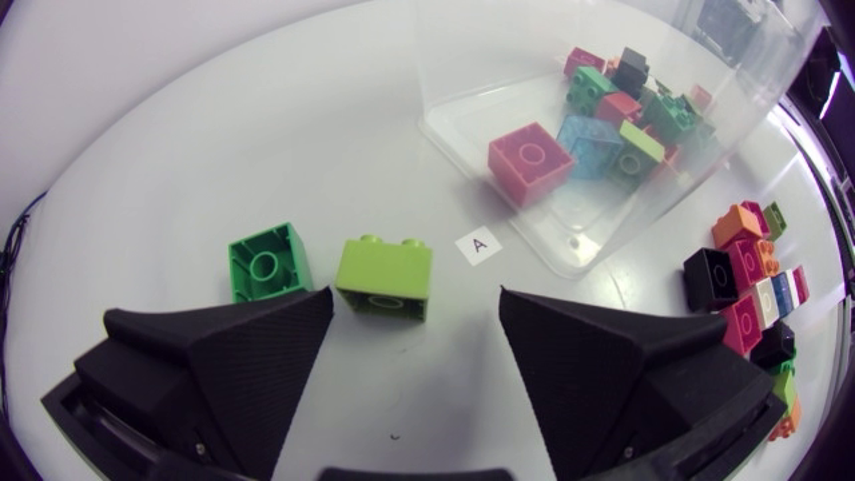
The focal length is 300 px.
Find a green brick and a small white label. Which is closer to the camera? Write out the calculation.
Green brick: at (384, 269), depth ≈ 10.1 cm
Small white label: at (478, 245), depth ≈ 14.0 cm
Depths: 10.1 < 14.0
Closer: green brick
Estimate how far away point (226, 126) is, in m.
0.198
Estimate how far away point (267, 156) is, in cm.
17.6
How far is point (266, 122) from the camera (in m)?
0.196
